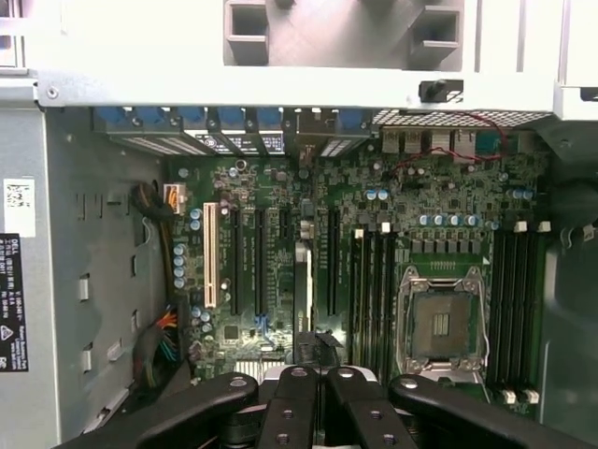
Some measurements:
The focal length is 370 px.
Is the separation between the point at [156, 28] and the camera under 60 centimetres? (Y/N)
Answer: Y.
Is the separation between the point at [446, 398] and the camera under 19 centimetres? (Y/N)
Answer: Y.
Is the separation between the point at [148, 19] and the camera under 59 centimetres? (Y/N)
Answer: Y.
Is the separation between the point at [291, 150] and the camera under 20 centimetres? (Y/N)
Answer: N.
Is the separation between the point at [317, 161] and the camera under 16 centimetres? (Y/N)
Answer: N.
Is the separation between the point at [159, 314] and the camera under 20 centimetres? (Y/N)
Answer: N.
